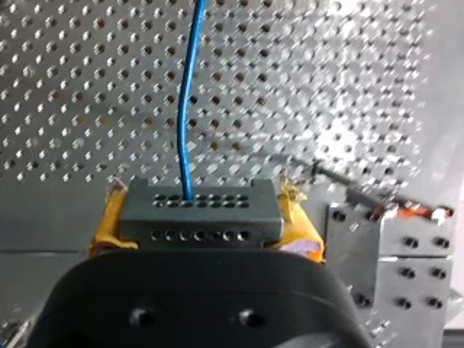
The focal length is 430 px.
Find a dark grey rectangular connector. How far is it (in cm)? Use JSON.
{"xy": [231, 216], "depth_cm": 11.8}
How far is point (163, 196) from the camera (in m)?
0.13
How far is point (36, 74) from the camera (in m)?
0.37
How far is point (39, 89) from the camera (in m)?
0.38
